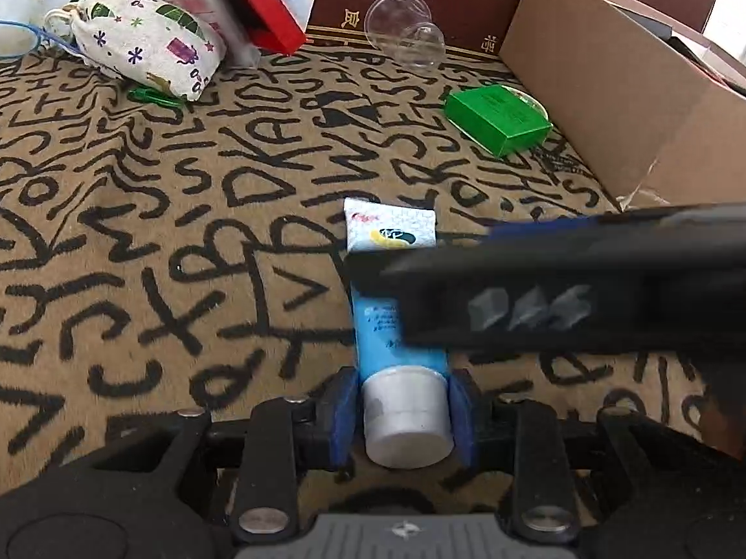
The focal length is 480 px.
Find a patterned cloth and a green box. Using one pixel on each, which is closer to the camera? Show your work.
Patterned cloth: pixel (103, 261), depth: about 17.1 cm
Green box: pixel (499, 118), depth: about 33.2 cm
Depths: 17.1 < 33.2
Closer: patterned cloth
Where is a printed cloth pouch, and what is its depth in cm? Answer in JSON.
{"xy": [132, 33], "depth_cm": 25.9}
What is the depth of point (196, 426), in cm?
8.8
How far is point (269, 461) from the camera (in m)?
0.07
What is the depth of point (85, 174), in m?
0.20
